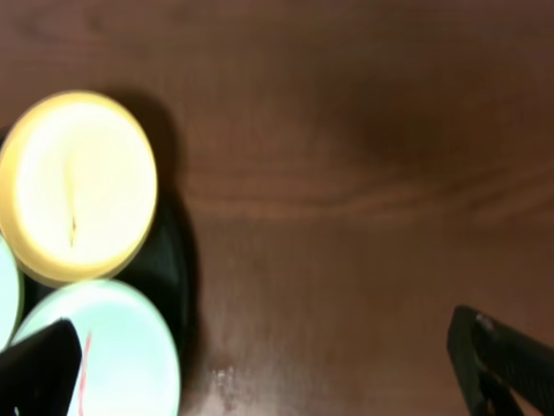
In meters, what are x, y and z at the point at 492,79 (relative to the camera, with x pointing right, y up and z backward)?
(0.216, 0.130, -0.388)

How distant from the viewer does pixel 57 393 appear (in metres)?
0.09

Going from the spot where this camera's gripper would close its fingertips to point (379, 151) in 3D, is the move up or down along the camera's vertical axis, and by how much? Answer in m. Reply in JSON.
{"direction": "up", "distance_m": 0.090}

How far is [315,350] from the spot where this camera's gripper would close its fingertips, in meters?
0.27

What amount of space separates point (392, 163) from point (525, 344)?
1.053 feet

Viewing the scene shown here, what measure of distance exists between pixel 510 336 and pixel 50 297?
1.299 feet

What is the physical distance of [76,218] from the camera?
0.37m

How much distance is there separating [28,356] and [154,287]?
301 mm

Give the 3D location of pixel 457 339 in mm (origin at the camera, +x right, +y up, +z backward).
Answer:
(41, -30, -88)

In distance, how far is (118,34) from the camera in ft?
1.41

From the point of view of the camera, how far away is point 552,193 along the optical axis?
1.186 ft

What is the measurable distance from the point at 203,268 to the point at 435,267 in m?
0.22

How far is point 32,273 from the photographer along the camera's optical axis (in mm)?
366

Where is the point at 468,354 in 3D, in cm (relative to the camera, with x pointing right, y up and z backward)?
(4.1, -3.2, -8.3)

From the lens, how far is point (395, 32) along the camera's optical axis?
1.332ft

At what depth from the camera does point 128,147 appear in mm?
357

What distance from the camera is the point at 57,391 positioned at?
0.279ft

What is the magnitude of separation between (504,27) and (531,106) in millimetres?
91

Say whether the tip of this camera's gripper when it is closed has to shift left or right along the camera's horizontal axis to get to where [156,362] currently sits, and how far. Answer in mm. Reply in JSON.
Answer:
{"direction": "left", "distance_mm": 105}

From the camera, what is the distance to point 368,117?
15.32 inches

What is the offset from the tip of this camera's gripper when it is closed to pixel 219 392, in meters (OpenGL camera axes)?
(-0.047, -0.137, -0.250)
